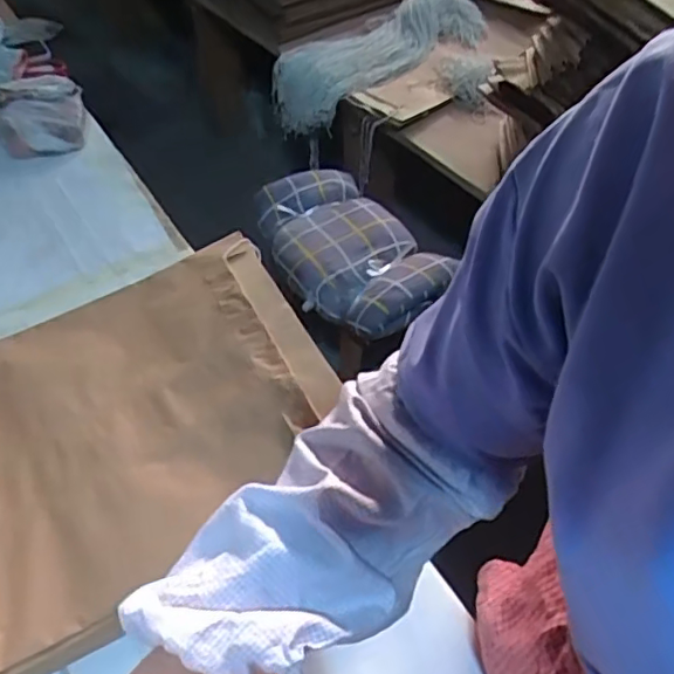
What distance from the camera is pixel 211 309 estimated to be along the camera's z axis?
783 millimetres

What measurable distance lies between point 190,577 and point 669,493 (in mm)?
255

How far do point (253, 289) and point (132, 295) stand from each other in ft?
0.54

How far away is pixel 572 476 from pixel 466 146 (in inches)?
49.29

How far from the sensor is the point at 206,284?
31.54 inches

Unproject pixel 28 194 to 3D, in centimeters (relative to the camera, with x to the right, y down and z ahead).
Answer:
(-48.1, -22.2, 104.4)

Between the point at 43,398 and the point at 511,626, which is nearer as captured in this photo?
the point at 511,626

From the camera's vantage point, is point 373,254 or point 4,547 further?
point 373,254

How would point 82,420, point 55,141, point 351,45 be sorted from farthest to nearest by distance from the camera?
point 351,45, point 55,141, point 82,420

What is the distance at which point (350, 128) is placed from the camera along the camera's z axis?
149.2 centimetres

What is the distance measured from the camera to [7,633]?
22.82 inches

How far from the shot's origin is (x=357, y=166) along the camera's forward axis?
153.5cm

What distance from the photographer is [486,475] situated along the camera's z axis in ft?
1.26

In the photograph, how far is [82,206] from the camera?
1036mm

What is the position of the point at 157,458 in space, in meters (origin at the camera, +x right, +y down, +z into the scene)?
(-0.186, 0.125, 0.692)

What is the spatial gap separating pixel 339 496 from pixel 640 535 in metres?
0.17

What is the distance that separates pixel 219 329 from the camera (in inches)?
30.05

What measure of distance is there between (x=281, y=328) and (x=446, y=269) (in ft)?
1.77

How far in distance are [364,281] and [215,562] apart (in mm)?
876

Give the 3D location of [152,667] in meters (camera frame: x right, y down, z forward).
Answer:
(-0.092, 0.166, 0.336)

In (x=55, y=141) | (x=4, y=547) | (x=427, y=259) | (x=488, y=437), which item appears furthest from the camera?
(x=427, y=259)

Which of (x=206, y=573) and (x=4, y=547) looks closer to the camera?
(x=206, y=573)

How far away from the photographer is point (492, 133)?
145.0cm
